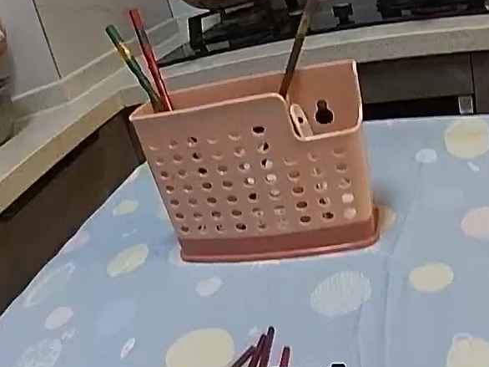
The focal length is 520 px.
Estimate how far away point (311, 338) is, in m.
0.362
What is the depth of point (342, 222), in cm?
43.1
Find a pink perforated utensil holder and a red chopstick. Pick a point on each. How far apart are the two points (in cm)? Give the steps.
Pink perforated utensil holder: at (244, 188), depth ~ 41.7 cm
Red chopstick: at (142, 37), depth ~ 42.6 cm
Difference across the image ~ 17.6 cm
Depth difference = 42.6 - 41.7 = 0.9 cm
Total distance = sqrt(difference across the image**2 + depth difference**2) = sqrt(17.6**2 + 0.9**2) = 17.6 cm
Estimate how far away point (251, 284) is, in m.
0.426
